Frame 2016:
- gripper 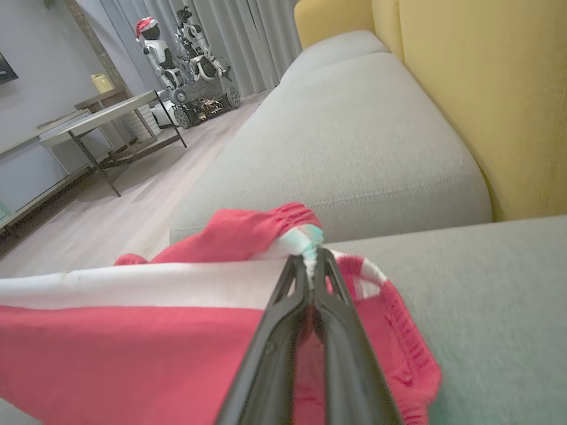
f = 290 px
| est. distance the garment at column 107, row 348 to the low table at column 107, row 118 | 2.11 metres |
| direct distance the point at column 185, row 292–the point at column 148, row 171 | 2.33 metres |
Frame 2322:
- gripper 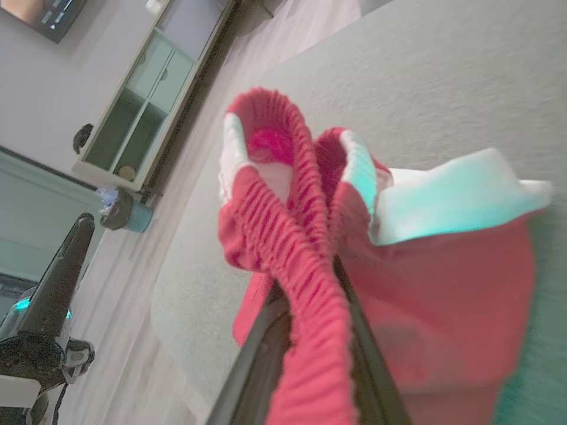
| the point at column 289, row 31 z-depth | 1.59 metres |
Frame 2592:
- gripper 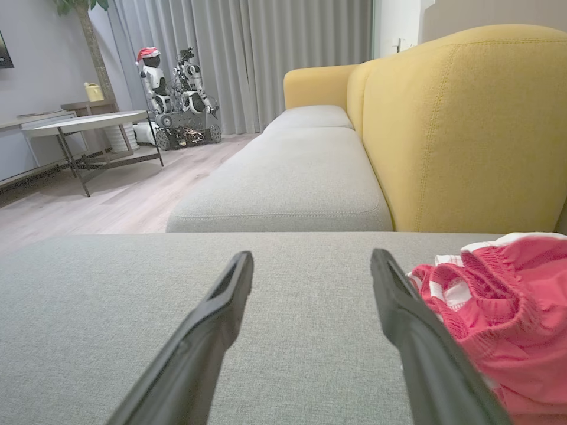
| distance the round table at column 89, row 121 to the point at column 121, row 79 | 2.11 metres |
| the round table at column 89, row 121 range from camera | 1.99 metres |
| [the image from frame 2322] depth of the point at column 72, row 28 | 2.02 metres |
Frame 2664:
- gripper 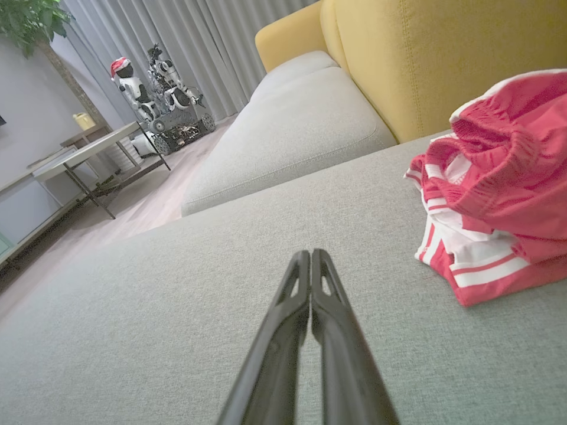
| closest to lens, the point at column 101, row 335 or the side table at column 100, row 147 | the point at column 101, row 335 |
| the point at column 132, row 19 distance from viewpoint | 3.40 metres |
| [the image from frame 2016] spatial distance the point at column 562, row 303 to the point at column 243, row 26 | 3.73 metres |
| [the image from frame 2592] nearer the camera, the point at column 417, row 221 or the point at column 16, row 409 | the point at column 16, row 409 |
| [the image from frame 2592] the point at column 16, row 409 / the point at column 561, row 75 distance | 0.81 metres |
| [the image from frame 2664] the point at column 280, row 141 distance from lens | 0.74 metres |
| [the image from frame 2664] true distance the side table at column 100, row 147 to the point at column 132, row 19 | 2.15 metres |
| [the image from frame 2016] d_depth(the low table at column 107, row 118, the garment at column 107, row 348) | 1.75 metres |
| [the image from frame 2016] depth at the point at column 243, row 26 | 3.24 metres |
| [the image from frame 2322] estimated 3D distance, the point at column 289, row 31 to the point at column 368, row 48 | 1.52 metres |
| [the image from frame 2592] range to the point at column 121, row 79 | 3.71 metres |
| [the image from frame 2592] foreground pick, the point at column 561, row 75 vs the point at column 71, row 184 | the point at column 561, row 75 |
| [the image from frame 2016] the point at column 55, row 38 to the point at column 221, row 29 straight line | 1.51 metres |
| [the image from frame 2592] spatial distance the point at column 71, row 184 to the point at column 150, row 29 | 2.22 metres |
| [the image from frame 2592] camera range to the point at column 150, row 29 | 3.56 metres |
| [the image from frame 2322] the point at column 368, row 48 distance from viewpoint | 0.30 metres |
